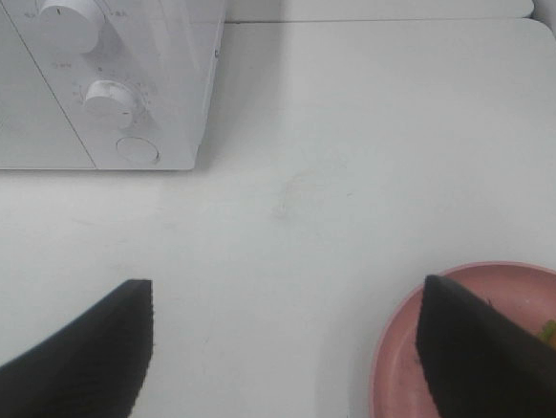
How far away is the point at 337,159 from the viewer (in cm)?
46.3

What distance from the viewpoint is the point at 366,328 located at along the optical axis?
367 mm

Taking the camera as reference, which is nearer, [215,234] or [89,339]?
[89,339]

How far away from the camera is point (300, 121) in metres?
0.49

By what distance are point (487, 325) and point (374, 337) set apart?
28.3 cm

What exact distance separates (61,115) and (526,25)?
53.1 centimetres

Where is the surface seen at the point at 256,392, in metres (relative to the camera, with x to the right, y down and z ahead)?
(-0.015, 0.129, 0.345)

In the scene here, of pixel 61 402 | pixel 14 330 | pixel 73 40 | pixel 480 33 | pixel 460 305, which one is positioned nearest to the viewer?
pixel 61 402

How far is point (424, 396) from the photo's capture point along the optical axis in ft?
1.11

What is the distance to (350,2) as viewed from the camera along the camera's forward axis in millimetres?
591

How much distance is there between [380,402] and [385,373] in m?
0.02

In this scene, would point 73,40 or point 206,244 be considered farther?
point 206,244

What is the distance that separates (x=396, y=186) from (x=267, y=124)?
148 millimetres

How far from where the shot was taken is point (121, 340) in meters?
0.10

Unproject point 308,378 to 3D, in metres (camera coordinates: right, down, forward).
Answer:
(0.022, 0.121, 0.349)

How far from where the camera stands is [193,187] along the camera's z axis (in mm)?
450

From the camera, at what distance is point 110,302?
0.10 meters

